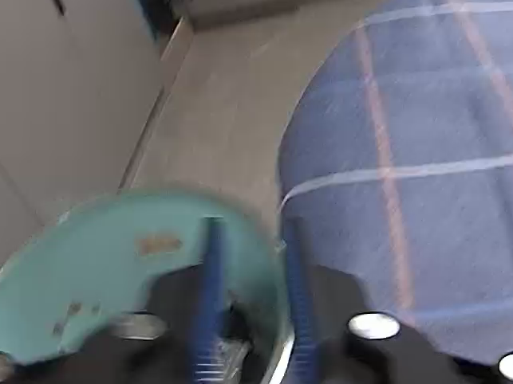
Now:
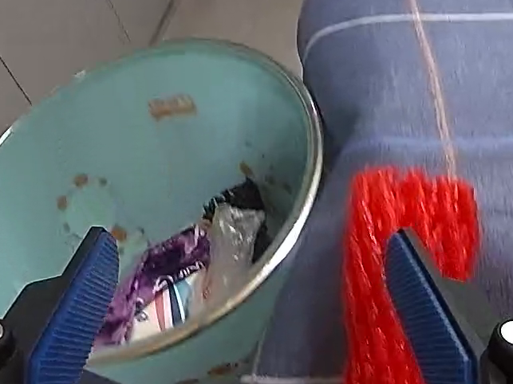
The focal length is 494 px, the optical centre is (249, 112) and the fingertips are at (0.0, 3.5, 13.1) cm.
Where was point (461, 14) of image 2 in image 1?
[431, 165]
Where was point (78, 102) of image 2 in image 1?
[70, 241]
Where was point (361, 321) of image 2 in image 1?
out of view
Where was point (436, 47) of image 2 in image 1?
[403, 207]
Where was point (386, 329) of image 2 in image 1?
out of view
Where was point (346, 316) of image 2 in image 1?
out of view
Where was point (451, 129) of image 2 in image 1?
[413, 302]
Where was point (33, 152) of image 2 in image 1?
[29, 285]
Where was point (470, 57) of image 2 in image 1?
[437, 216]
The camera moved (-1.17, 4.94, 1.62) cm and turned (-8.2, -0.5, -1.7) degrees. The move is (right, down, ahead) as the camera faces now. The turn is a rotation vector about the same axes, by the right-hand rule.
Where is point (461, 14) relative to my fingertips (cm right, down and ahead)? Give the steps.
Same point in image 1: (431, 165)
Lens distortion: too large to triangulate
Estimated depth ≈ 25.1 cm
Right of the camera ≈ 11.7 cm
Down from the camera ≈ -5.4 cm
Offset = (right, down, depth) − fingertips = (11.7, -5.4, 25.1) − (0.0, 3.5, 13.1) = (11.7, -8.9, 12.0) cm
If I closed now, would that point be between the fingertips? no
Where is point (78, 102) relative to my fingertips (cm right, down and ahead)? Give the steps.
Same point in image 1: (70, 241)
Lens distortion: too large to triangulate
Estimated depth ≈ 34.6 cm
Right of the camera ≈ -12.5 cm
Down from the camera ≈ -0.8 cm
Offset = (right, down, depth) − fingertips = (-12.5, -0.8, 34.6) − (0.0, 3.5, 13.1) = (-12.5, -4.3, 21.5) cm
If I closed now, would that point be between the fingertips? no
